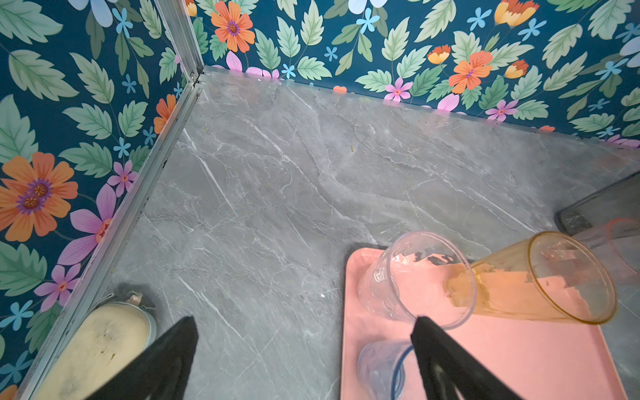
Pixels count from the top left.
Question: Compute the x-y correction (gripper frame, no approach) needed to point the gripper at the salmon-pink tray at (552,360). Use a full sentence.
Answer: Aligning the claw with the salmon-pink tray at (552,360) in the tool frame takes 13.4 inches to the right and 9.4 inches down.

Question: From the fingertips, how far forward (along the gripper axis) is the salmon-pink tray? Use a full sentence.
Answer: Projected onto the approach axis, the distance from the fingertips to the salmon-pink tray comes to 4.8 inches.

